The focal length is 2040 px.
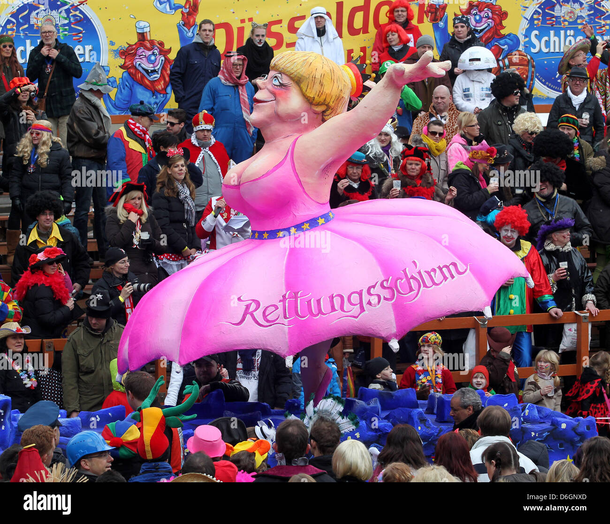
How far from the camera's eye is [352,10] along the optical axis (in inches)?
1083

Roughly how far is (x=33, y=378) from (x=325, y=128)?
5374mm

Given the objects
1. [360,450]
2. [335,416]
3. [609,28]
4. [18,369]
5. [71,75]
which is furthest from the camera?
[609,28]

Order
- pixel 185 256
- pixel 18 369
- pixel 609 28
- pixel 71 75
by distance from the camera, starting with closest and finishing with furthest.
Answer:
pixel 18 369, pixel 185 256, pixel 71 75, pixel 609 28

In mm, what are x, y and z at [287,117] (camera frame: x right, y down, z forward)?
(-111, -918, 12930)

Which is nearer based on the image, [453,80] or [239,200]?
[239,200]

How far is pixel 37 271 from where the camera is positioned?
1820 centimetres

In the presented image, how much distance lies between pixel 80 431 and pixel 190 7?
13452 mm

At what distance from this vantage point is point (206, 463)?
10937 mm

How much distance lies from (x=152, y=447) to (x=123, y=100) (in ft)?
48.1

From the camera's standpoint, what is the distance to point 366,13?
90.4 ft

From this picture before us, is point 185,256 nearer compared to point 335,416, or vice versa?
point 335,416

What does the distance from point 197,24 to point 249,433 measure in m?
13.6

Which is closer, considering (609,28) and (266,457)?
(266,457)

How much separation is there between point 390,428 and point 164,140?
727 cm

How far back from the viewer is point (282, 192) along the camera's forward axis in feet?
41.4

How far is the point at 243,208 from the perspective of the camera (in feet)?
43.1

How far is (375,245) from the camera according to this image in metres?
12.3

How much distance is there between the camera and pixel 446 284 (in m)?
12.0

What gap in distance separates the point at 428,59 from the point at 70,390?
5860 mm

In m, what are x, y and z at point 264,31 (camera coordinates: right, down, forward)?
(-0.50, -2.84, 25.09)

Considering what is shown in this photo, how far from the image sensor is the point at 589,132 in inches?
970
